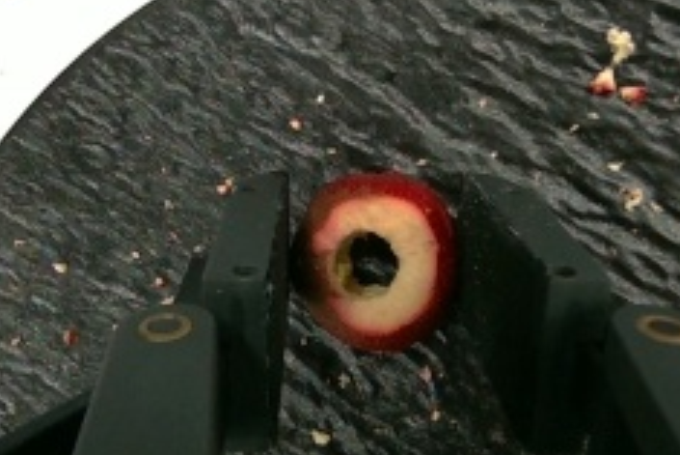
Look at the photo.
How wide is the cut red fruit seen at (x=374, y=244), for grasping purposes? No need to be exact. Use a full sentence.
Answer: For the cut red fruit seen at (x=374, y=244), the width is 0.02 m.
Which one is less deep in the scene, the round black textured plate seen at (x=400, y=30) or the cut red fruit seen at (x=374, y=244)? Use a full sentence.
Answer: Between the round black textured plate seen at (x=400, y=30) and the cut red fruit seen at (x=374, y=244), the one that comes first in depth is the cut red fruit.
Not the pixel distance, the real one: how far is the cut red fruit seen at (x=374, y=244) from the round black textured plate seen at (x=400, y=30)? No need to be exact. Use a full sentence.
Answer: The 3D distance between the cut red fruit seen at (x=374, y=244) and the round black textured plate seen at (x=400, y=30) comes to 0.04 m.
